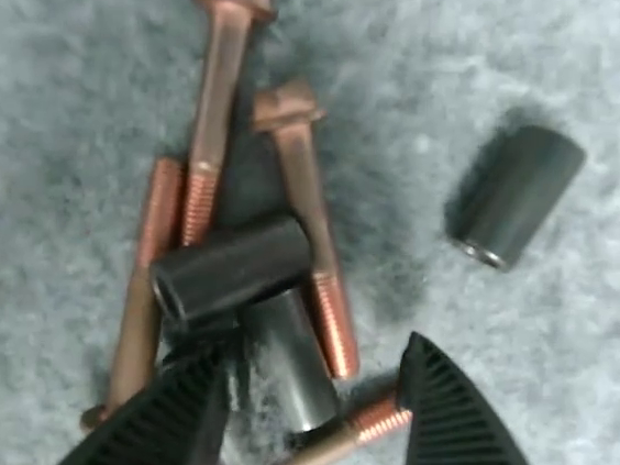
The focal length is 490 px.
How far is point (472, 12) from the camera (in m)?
0.12
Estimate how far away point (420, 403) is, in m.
0.10
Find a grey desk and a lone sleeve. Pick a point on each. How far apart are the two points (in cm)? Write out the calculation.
Grey desk: pixel (17, 122), depth: about 11.5 cm
Lone sleeve: pixel (516, 195), depth: about 11.6 cm
Difference in the image plane: about 11.7 cm
Depth difference = 11.6 - 11.5 = 0.1 cm
Total distance = sqrt(difference in the image plane^2 + depth difference^2) = sqrt(11.7^2 + 0.1^2) = 11.7 cm
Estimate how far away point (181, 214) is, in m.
0.12
